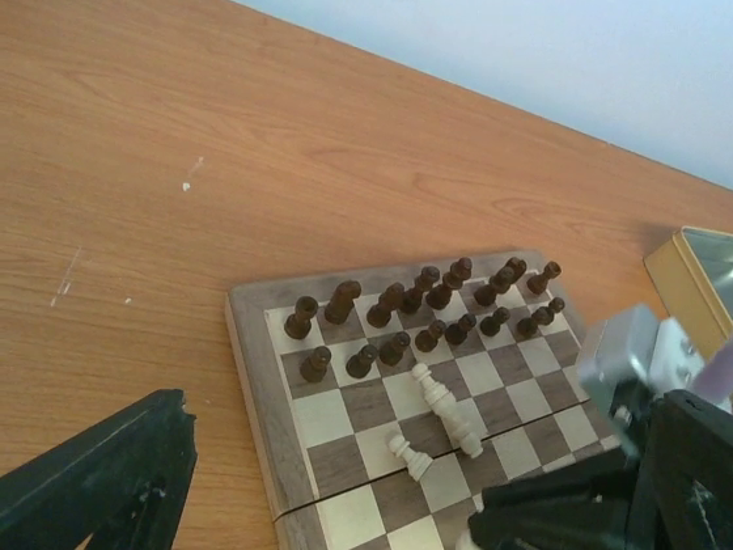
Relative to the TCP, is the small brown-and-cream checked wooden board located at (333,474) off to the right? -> No
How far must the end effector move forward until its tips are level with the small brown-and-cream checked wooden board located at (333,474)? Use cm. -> 13.6
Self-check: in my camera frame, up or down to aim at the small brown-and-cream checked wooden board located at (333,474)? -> down
